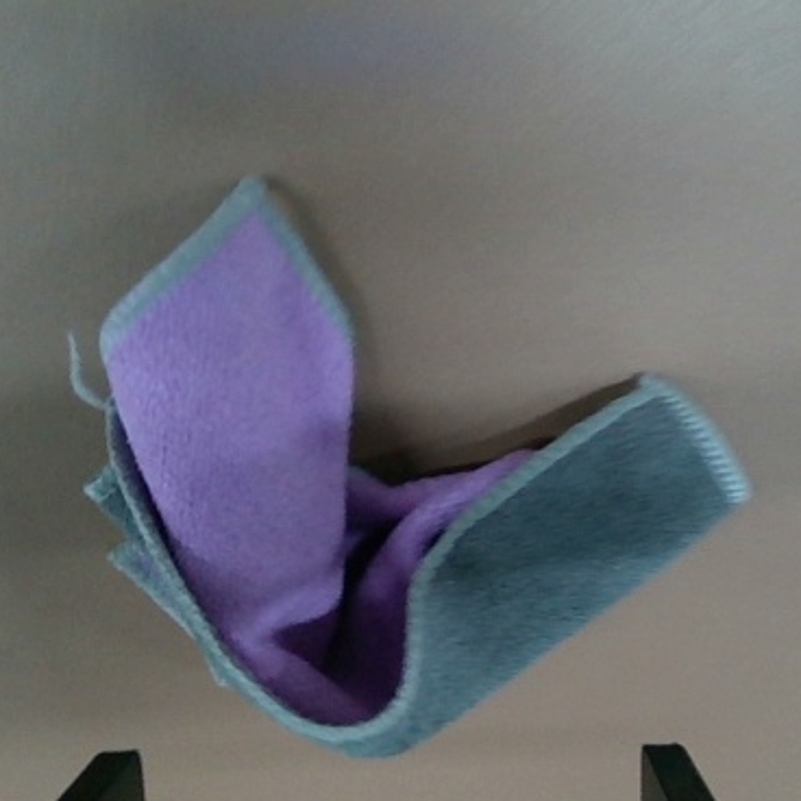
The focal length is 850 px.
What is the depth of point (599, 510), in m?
0.237
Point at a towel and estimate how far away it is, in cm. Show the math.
Location: (364, 606)
Edges: (174, 254), (554, 643)
Apparent span = √((554 - 174)² + (643 - 254)²) = 544 px
Real span ≈ 15.2 cm
Distance from the camera = focal length · real span / apparent span = 850 · 15.2 / 544 = 23.8 cm
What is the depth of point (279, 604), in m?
0.239
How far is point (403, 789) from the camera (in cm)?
31.4
